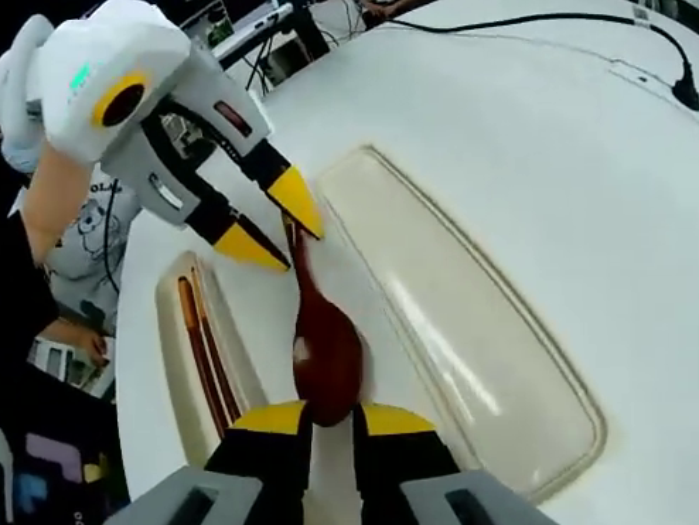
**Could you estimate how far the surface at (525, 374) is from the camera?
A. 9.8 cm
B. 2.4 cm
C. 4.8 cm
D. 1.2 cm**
A.

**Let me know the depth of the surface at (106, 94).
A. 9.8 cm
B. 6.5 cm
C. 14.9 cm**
B.

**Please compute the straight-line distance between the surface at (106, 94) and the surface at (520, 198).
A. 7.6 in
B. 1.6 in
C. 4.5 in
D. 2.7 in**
A.

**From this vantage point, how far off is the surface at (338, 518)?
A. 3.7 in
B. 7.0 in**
A.

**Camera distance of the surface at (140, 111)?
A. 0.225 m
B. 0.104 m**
B.

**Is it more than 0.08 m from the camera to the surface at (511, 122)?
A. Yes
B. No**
A.

